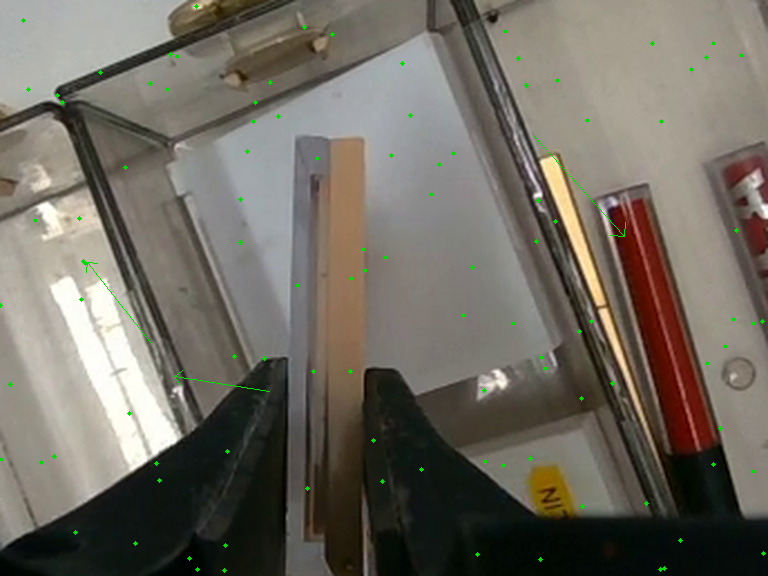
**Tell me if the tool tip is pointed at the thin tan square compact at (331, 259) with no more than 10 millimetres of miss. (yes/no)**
no

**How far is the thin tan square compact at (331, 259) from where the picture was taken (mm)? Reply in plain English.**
The camera is 132 millimetres from the thin tan square compact at (331, 259).

